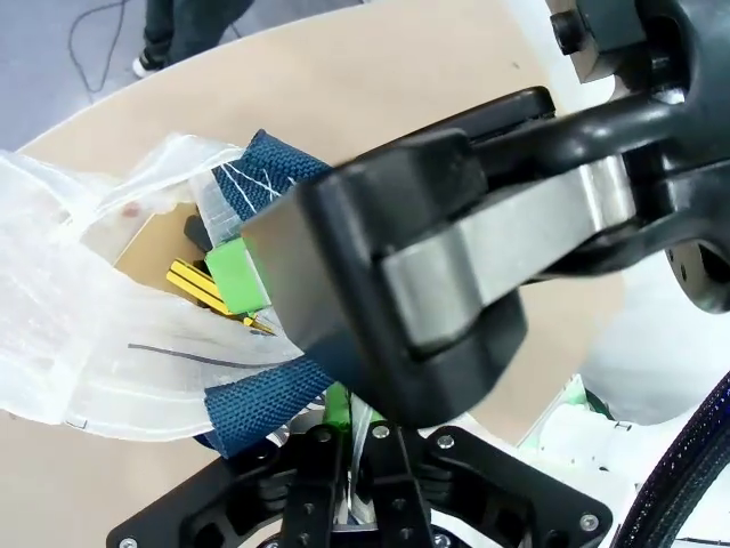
### If I'm looking through this camera, how far away is the flat tan packet at pixel 146,244? Answer in a sentence.
I'd say 312 millimeters.

### What's the z-distance of the navy strap at pixel 265,402 from the camera? Tell me briefly.
Roughly 103 millimeters from the viewpoint.

### Guess how far the surface at 341,410 is from the lens. Answer in a sentence.
I'd estimate 122 millimeters.

